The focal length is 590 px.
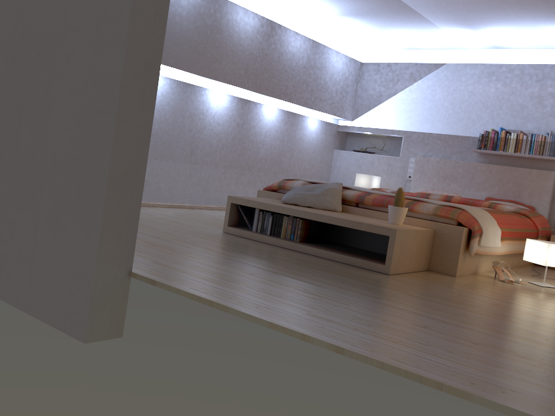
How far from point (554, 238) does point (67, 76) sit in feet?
16.1

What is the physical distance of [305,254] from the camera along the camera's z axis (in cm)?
428

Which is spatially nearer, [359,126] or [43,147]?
[43,147]

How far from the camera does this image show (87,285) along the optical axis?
8.80ft

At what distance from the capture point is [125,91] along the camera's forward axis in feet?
8.59

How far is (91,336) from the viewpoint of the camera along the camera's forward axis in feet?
8.86

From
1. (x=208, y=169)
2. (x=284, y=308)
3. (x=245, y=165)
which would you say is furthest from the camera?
(x=245, y=165)

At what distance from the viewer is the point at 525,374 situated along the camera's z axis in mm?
2148

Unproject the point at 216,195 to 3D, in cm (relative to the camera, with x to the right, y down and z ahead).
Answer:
(-69, -14, 667)

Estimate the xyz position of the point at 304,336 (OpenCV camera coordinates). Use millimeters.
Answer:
(101, 477, 2213)

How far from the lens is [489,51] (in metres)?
7.24

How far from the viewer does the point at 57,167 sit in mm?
2859

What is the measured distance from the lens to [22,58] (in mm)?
3097

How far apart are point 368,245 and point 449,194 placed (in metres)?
3.06

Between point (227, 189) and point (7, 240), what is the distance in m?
3.81

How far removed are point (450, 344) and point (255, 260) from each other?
5.10ft

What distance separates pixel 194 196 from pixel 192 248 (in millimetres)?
2666

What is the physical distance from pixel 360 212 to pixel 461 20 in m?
2.73

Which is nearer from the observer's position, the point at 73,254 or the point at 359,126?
the point at 73,254

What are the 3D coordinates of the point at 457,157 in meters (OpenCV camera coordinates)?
(2.24, -0.63, 7.43)

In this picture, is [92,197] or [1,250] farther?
[1,250]

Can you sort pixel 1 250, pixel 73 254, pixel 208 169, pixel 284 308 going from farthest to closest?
pixel 208 169 → pixel 1 250 → pixel 73 254 → pixel 284 308

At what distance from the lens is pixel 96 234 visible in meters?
2.65
